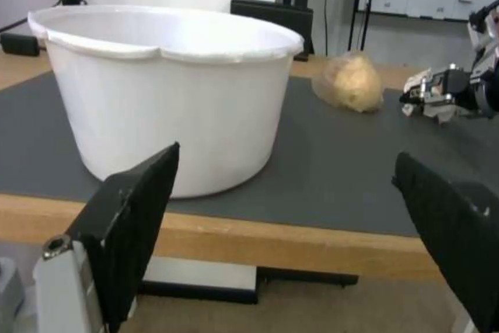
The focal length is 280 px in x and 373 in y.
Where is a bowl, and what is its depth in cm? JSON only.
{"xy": [160, 95], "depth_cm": 18.3}
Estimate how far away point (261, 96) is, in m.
0.22
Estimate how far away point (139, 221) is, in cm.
9.4
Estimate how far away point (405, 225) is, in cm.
23.7
